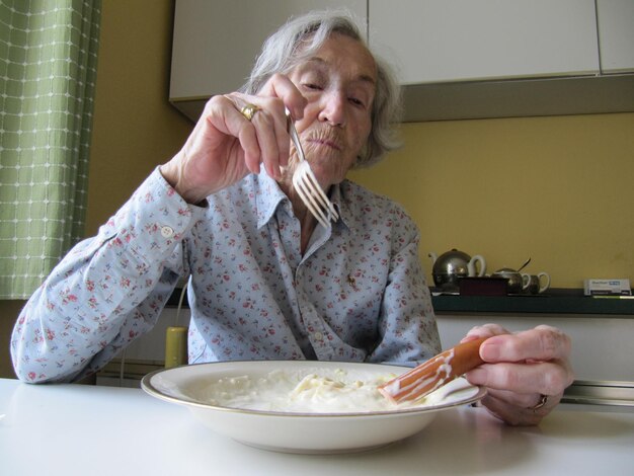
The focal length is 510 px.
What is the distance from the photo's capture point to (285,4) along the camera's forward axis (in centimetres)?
204

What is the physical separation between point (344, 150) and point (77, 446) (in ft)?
2.53

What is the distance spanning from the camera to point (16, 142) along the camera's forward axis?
1.32 meters

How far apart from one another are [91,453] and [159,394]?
0.24ft

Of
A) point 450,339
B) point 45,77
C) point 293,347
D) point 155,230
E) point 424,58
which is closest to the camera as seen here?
point 155,230

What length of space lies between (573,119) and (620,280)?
697 millimetres

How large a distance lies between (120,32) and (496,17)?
4.41ft

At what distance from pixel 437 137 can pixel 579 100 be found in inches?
22.7

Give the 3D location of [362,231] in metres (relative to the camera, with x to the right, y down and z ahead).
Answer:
(0.10, -0.01, 1.12)

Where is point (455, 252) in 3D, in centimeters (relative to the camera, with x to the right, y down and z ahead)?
(55, 6, 203)

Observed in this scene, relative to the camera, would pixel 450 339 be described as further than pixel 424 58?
No

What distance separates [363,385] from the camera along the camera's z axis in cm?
57

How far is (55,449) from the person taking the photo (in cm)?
44

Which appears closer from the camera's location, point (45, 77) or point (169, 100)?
point (45, 77)

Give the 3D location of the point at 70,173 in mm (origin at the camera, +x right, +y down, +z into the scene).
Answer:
(-649, -169, 1353)

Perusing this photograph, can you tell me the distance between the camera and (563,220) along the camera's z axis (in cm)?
216

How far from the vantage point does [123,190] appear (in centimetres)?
184

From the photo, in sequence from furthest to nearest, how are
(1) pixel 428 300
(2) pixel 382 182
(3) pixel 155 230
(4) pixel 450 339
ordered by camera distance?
1. (2) pixel 382 182
2. (4) pixel 450 339
3. (1) pixel 428 300
4. (3) pixel 155 230

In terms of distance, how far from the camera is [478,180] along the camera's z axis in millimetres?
2254

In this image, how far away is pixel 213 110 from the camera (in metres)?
0.68

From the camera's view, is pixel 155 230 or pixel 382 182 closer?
pixel 155 230

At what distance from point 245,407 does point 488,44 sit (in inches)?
68.8

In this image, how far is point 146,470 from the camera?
403mm
